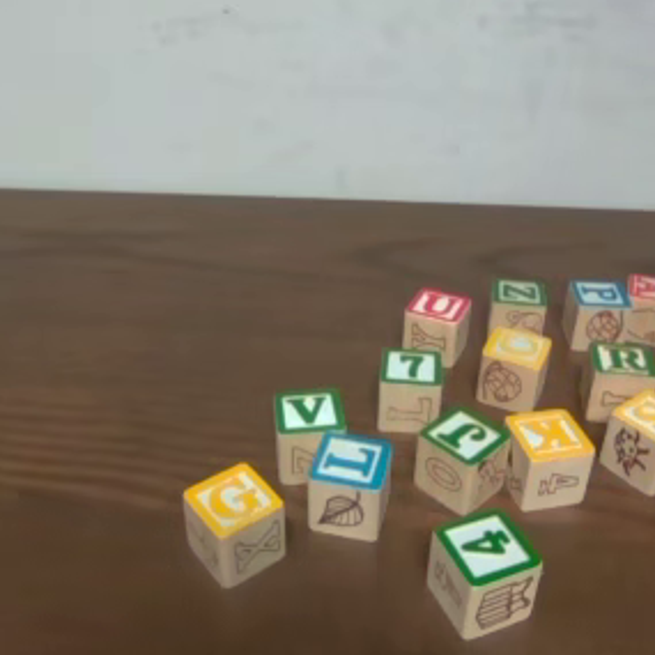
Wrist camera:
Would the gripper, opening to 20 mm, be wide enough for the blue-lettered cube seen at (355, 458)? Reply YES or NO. NO
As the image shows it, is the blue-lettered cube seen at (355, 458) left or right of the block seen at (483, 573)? left
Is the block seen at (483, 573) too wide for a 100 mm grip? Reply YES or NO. NO
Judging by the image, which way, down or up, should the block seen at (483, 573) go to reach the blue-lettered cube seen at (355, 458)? up
